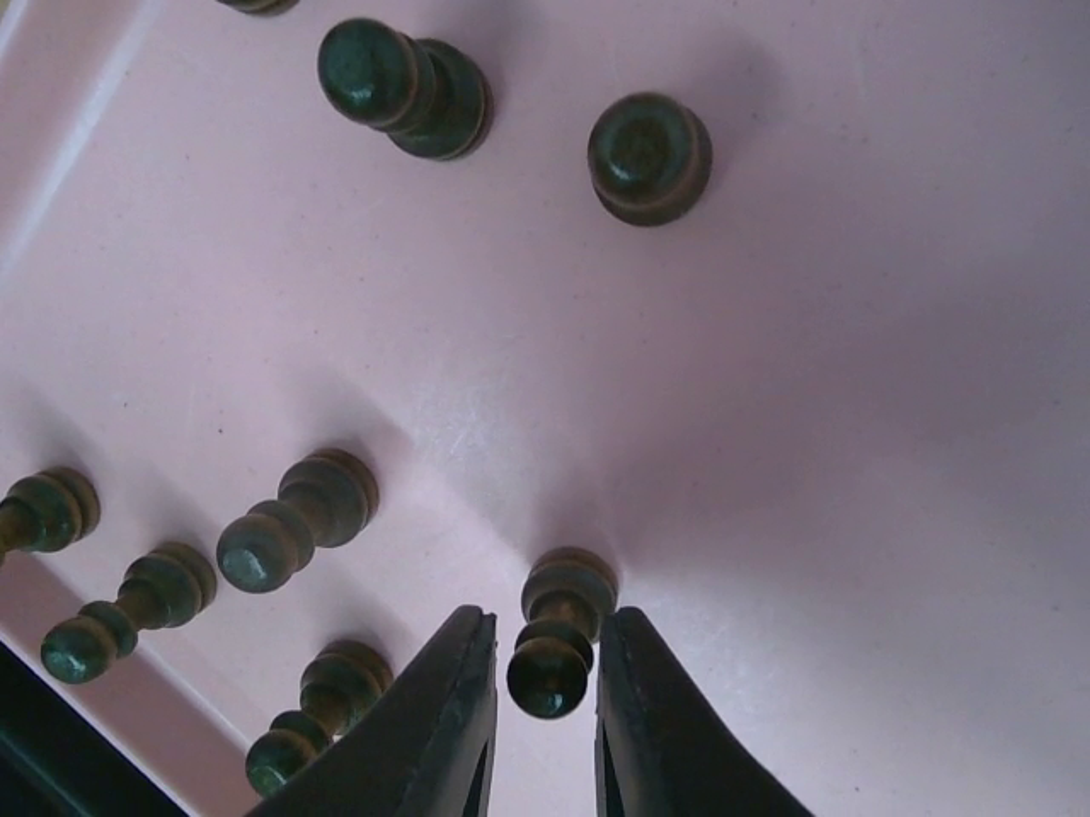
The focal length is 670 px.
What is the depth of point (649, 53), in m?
0.09
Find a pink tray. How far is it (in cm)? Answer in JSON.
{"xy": [801, 400], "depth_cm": 9.6}
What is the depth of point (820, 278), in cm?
9.1
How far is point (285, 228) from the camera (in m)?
0.10
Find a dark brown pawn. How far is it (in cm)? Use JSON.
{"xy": [346, 679], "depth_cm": 11.8}
